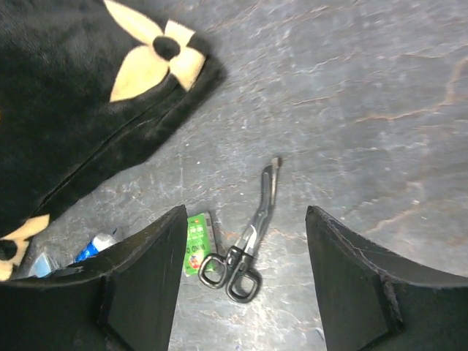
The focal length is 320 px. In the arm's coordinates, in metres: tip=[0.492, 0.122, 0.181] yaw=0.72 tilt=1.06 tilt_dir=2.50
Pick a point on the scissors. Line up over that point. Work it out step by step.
Scissors: pixel (236, 261)
Going straight down, the gripper lands at: (308, 216)
Error right in the image ≈ -0.069 m
Error up in the image ≈ -0.043 m
Image right, in the arm's axes = (cos(yaw), sin(yaw)) = (cos(0.72), sin(0.72)) = (0.752, 0.659)
Image up, in the arm's axes = (-sin(yaw), cos(yaw)) = (-0.659, 0.752)
Move = error right · image right + error up · image up = -0.069 · (0.752, 0.659) + (-0.043) · (-0.659, 0.752) = (-0.024, -0.078) m
Target = tip + move = (0.492, 0.122) + (-0.024, -0.078) = (0.468, 0.044) m
Length of the move = √((-0.024)² + (-0.078)²) = 0.082 m
Lined up before moving (within 0.02 m)? 0.082 ≥ 0.02, so no
